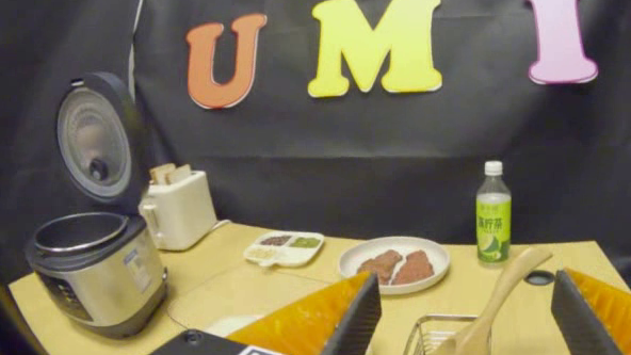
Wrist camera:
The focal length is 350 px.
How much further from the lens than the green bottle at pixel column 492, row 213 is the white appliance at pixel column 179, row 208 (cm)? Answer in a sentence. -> That's about 24.9 cm.
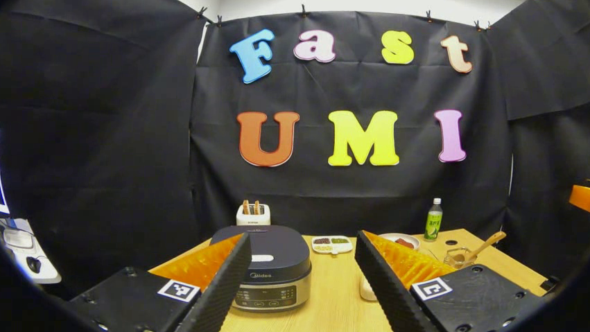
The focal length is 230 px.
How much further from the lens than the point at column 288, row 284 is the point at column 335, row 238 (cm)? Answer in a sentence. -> That's about 48.8 cm.
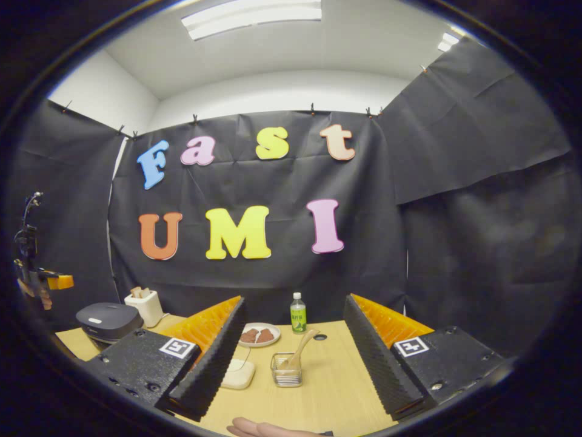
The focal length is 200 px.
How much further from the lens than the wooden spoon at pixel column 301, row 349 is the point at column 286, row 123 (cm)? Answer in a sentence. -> That's about 73.9 cm.
